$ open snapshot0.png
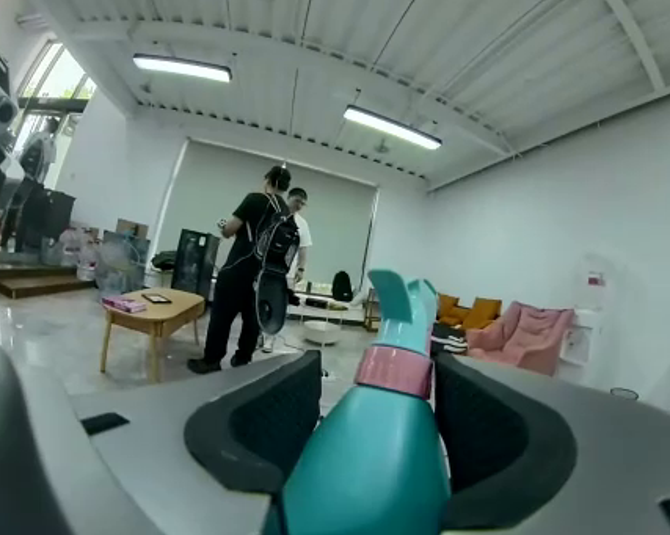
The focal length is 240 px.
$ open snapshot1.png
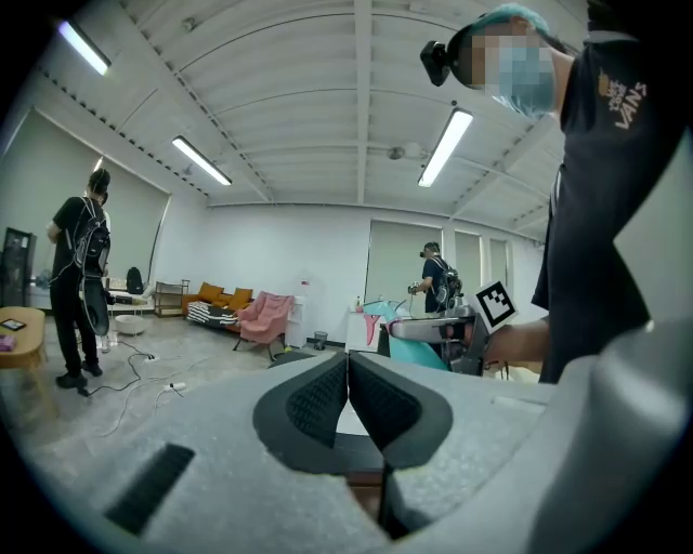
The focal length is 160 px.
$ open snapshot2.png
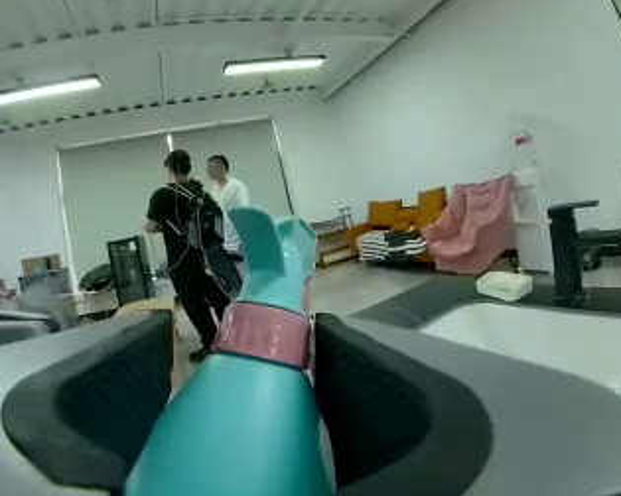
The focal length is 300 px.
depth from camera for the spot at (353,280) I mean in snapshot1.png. The camera sees the spot at (353,280) at a depth of 313 cm.
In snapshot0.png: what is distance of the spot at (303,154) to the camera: The camera is separated from the spot at (303,154) by 386 cm.
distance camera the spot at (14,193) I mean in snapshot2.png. The spot at (14,193) is at a depth of 299 cm.
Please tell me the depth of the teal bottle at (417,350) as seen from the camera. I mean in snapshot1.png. The range from the camera to the teal bottle at (417,350) is 21 cm.
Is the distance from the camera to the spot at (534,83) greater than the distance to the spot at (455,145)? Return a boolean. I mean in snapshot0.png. False
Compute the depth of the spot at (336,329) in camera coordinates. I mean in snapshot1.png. The depth of the spot at (336,329) is 300 cm.
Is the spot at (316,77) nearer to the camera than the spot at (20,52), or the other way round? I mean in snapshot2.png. When the spot at (20,52) and the spot at (316,77) are compared by distance to the camera, the closer is the spot at (20,52).
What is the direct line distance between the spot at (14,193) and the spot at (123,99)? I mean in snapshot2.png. As the crow flies, the spot at (14,193) to the spot at (123,99) is 225 cm.
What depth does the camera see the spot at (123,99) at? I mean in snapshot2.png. The spot at (123,99) sits 317 cm from the camera.
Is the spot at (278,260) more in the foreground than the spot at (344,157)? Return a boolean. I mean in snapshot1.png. False
